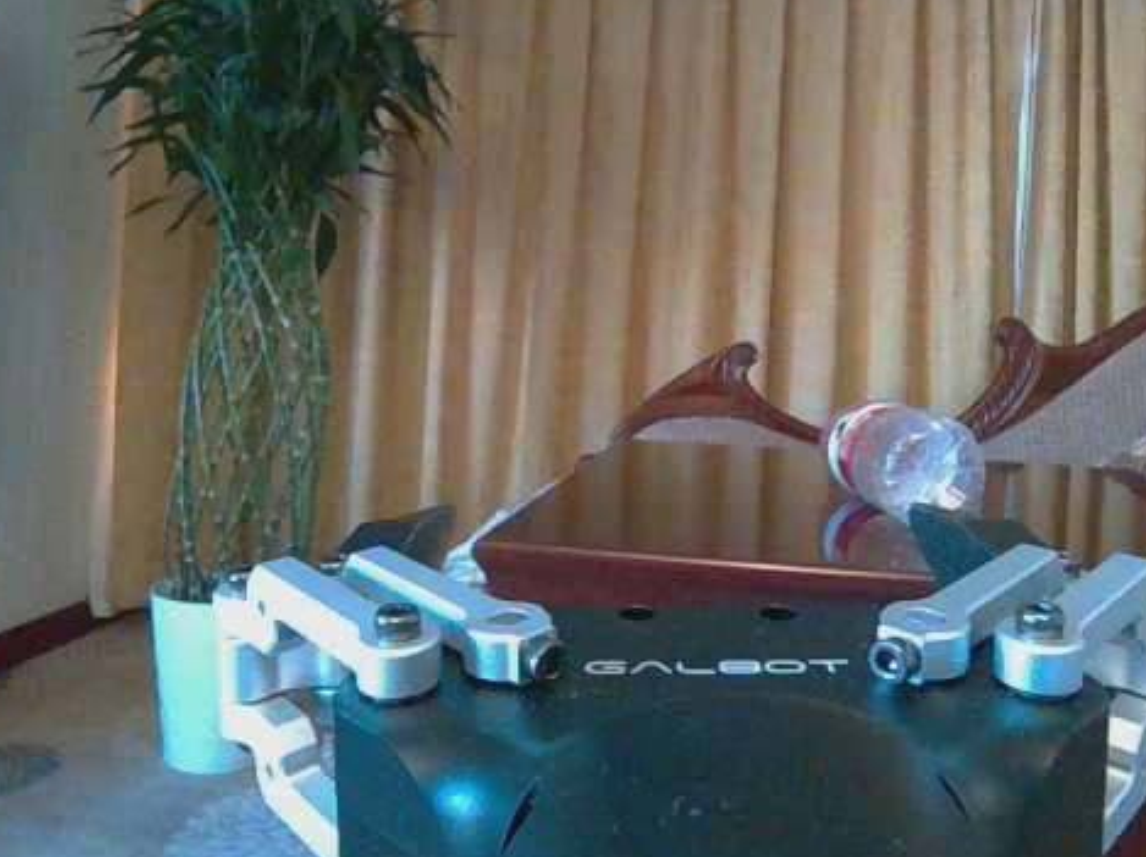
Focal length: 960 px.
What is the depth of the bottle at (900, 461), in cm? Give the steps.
Actual span: about 9.3 cm
Endpoints: (829, 461), (983, 461)
Span in pixels = 983 - 829 = 154 px
Depth = focal length * actual span / span in pixels = 960 * 9.3 / 154 = 58.0 cm
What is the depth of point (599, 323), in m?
2.603
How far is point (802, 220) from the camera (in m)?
2.553
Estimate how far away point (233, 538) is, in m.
2.049
